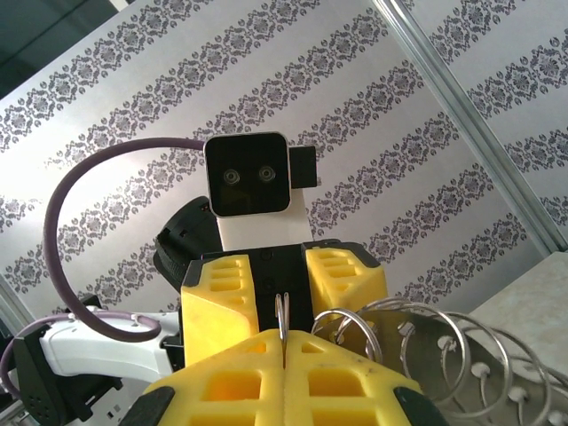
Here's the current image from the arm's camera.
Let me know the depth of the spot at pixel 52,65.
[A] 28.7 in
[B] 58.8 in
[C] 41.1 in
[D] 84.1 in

A

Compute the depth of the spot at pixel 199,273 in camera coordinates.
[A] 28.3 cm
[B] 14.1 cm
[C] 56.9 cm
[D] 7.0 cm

B

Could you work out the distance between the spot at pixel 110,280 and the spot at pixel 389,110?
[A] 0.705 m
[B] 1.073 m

A

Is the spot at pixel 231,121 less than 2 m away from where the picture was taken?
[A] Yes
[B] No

A

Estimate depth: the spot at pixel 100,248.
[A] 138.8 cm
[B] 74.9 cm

B

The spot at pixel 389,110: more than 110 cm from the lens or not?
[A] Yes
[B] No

B

